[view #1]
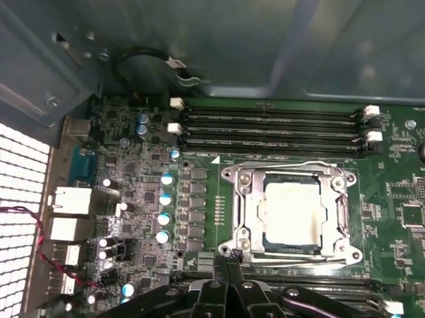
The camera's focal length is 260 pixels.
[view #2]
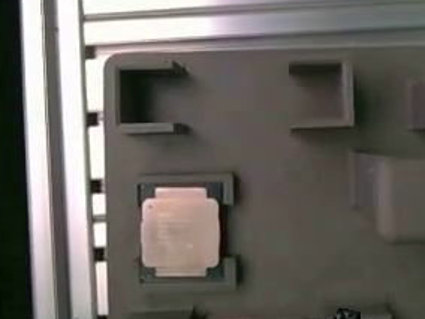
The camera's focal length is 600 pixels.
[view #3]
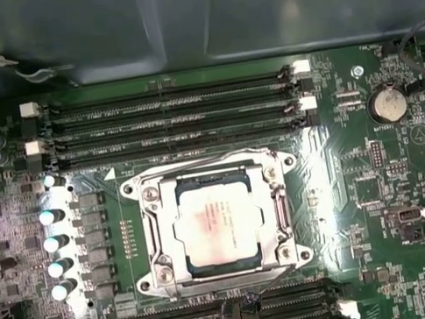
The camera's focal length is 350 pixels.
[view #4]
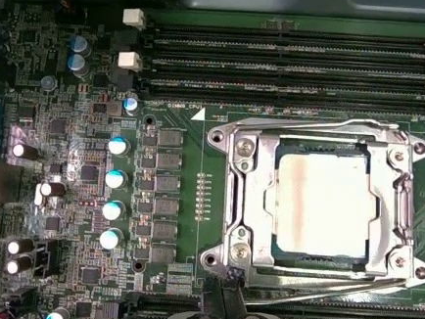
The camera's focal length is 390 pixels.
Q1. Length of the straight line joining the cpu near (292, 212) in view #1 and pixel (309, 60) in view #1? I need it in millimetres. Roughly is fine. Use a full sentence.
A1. The real-world distance between the cpu near (292, 212) in view #1 and pixel (309, 60) in view #1 is approximately 104 mm.

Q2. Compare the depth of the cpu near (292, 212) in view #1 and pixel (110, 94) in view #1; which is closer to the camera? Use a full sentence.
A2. Of the two, the cpu near (292, 212) in view #1 and pixel (110, 94) in view #1, the one nearest the camera is the cpu near (292, 212) in view #1.

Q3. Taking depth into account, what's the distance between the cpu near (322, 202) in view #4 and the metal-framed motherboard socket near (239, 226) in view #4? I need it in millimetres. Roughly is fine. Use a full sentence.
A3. The actual distance between the cpu near (322, 202) in view #4 and the metal-framed motherboard socket near (239, 226) in view #4 is close to 38 mm.

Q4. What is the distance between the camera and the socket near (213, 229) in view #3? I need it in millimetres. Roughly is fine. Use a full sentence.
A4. The socket near (213, 229) in view #3 has a depth from the camera of 193 mm.

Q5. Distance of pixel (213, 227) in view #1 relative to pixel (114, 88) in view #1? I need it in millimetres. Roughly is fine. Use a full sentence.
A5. Between pixel (114, 88) in view #1 and pixel (213, 227) in view #1, the distance is 133 mm.

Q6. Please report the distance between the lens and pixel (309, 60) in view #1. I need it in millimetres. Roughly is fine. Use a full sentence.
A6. The z-distance from the camera to pixel (309, 60) in view #1 is 168 mm.

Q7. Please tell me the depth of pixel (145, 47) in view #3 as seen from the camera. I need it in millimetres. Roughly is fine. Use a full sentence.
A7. The photo places pixel (145, 47) in view #3 at a depth of 177 mm.

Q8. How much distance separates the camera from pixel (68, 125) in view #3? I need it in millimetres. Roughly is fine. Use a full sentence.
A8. From where the picture was taken, pixel (68, 125) in view #3 is about 198 mm away.

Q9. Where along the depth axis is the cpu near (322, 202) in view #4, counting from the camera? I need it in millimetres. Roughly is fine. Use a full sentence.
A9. The cpu near (322, 202) in view #4 is at a depth of 173 mm.

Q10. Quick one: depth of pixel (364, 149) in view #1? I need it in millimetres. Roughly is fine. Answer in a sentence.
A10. The distance between the camera and pixel (364, 149) in view #1 comes out to 194 mm.

